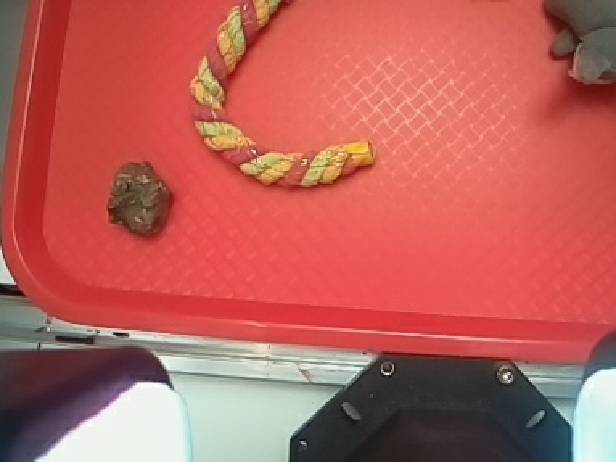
Depth to the red tray seen at x=406, y=279, please.
(A) 17.4 centimetres
(B) 29.2 centimetres
=> B
So is pixel x=234, y=13 further from the camera than 70 centimetres, would you say?
(A) No
(B) Yes
=> A
Where along the depth axis is pixel x=589, y=216, counting from the camera?
(A) 27.9 centimetres
(B) 90.6 centimetres
(C) 61.2 centimetres
(D) 41.3 centimetres
=> A
Pixel x=344, y=60 — depth?
(A) 17.8 centimetres
(B) 29.9 centimetres
=> B
The red tray seen at x=406, y=279 from pixel x=344, y=60, distance?
(A) 27.8 centimetres
(B) 12.9 centimetres
=> B
Distance of pixel x=234, y=13 relative to pixel x=393, y=100?
(A) 15.8 centimetres
(B) 10.2 centimetres
=> B
How far off is pixel x=134, y=116 from whoever took this picture?
(A) 31.6 centimetres
(B) 63.5 centimetres
=> A
